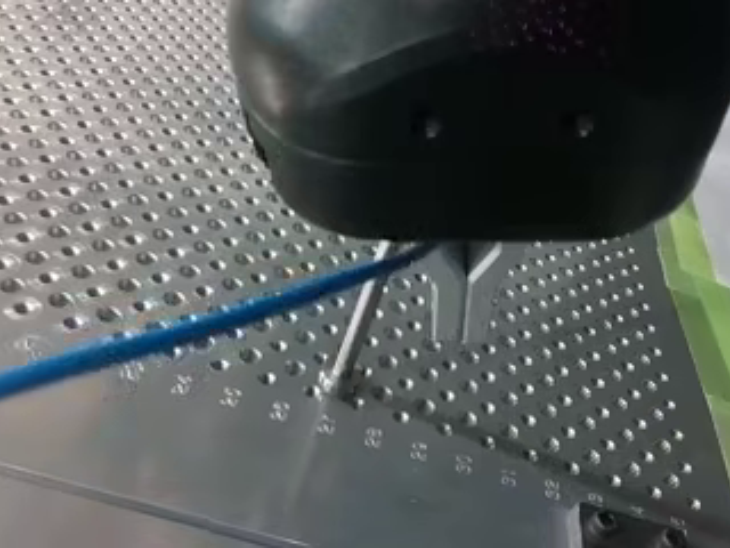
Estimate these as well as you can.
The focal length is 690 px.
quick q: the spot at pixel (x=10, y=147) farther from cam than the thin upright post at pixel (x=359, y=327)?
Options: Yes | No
Yes
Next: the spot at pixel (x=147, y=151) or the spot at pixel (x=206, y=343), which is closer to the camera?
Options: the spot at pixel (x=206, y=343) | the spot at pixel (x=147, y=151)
the spot at pixel (x=206, y=343)
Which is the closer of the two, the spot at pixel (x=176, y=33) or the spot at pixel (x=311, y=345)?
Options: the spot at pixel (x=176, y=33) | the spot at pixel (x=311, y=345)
the spot at pixel (x=311, y=345)
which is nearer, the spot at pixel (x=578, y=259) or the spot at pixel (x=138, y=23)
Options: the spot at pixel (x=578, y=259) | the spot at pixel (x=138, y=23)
the spot at pixel (x=578, y=259)
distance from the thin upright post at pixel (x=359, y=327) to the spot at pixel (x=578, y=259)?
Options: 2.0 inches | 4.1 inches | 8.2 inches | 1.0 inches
8.2 inches
